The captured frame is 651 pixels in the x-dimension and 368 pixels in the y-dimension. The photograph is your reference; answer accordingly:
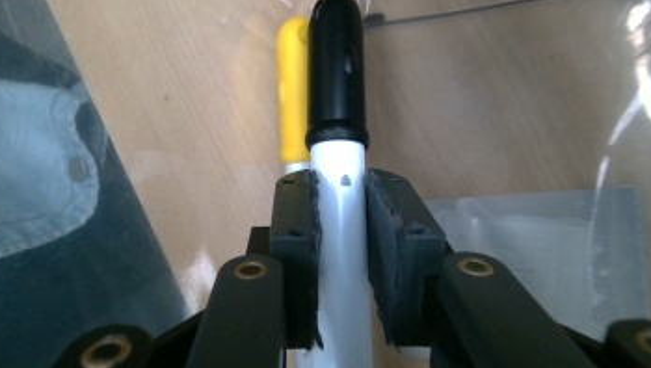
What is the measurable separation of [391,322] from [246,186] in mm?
87

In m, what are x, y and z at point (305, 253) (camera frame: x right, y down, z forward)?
(-0.004, 0.013, 0.074)

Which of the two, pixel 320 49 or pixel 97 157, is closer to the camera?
pixel 320 49

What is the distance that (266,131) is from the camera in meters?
0.148

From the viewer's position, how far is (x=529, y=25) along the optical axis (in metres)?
0.126

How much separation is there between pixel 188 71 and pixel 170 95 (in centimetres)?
1.2

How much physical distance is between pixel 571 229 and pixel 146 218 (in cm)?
15.2

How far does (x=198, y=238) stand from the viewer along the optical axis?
0.511 ft

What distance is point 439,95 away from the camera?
13.2cm

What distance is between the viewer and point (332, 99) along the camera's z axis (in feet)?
0.316

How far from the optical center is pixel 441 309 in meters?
0.073

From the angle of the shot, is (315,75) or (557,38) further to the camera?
(557,38)

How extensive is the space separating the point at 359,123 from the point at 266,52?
2.62 inches

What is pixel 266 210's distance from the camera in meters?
0.148

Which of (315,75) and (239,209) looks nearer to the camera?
(315,75)

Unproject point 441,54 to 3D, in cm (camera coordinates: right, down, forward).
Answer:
(3.8, -4.2, 13.2)

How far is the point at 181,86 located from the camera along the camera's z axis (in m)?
0.156

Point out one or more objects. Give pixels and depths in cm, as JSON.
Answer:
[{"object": "black-capped marker", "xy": [337, 54], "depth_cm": 9.8}, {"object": "yellow-capped marker", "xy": [291, 92], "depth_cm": 12.9}]
